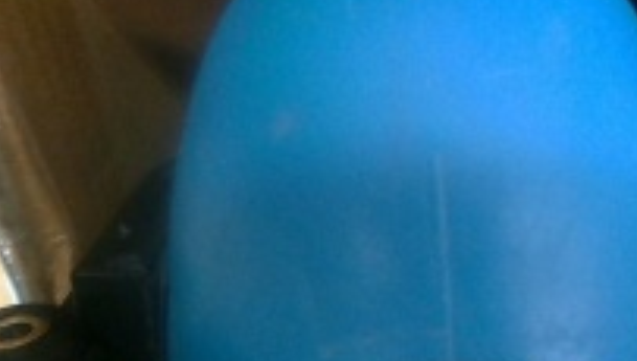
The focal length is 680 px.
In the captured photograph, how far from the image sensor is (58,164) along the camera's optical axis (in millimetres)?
80

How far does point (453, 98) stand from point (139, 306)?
1.59 inches

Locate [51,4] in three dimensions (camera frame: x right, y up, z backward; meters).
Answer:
(-0.034, 0.022, -0.087)

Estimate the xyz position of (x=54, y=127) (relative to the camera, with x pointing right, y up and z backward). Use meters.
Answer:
(-0.032, 0.006, -0.083)

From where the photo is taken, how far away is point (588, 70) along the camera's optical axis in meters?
0.071

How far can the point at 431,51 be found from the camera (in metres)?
0.070

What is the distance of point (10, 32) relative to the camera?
0.255 ft

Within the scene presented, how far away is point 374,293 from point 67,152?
38 mm

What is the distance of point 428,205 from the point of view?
0.218 ft

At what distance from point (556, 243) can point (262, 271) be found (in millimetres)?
30

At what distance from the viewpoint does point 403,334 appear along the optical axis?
0.065 m

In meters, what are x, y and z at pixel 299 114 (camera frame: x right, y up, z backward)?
(-0.002, 0.007, -0.071)

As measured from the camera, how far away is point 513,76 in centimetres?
6.9

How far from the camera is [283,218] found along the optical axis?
70mm

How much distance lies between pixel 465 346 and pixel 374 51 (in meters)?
0.031

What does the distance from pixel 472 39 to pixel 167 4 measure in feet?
0.217

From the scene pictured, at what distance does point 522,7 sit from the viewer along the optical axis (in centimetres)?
7.2

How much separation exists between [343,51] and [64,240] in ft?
0.115
